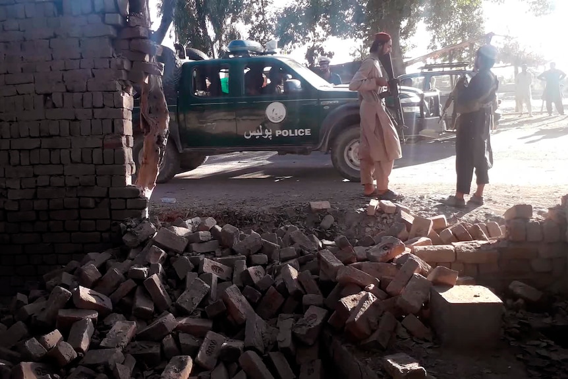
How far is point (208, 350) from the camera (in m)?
3.28
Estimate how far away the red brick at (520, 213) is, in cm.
403.5
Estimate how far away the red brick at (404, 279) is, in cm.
352.5
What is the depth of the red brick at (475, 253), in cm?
402.0
